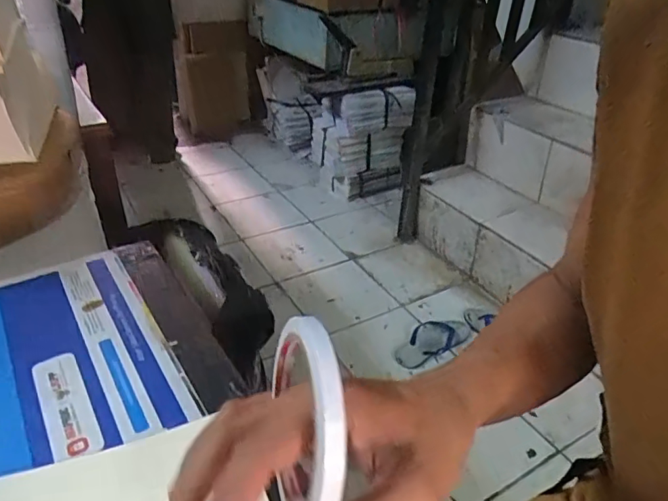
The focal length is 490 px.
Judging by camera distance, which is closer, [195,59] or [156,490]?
[156,490]

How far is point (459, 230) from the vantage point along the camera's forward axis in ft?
5.95

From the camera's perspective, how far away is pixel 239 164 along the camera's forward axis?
2.46m

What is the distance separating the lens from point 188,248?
805 millimetres

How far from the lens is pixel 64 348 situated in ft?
1.18

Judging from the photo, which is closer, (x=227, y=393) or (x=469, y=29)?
(x=227, y=393)

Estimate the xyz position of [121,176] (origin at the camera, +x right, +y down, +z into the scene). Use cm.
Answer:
(-85.1, -29.6, 197.2)

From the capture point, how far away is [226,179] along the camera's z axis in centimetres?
228.4

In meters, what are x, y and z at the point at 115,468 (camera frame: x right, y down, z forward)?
(-0.124, 0.124, 0.280)

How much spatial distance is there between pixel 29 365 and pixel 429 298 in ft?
4.63

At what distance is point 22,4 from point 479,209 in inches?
55.05

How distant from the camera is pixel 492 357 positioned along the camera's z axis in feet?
0.99

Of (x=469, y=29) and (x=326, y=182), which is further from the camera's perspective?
(x=326, y=182)

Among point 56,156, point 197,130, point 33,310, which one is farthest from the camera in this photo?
point 197,130

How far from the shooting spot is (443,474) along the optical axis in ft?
0.70

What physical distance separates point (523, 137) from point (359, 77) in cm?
70.2

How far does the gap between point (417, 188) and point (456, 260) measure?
318 mm

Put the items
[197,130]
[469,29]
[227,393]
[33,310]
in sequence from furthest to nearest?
1. [197,130]
2. [469,29]
3. [33,310]
4. [227,393]

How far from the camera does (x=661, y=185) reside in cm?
25.3

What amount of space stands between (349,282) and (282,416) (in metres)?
1.48

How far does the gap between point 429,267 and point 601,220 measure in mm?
1538

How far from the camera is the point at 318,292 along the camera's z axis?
5.387 feet

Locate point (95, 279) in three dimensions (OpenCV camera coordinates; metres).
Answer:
(-0.205, 0.025, 0.422)
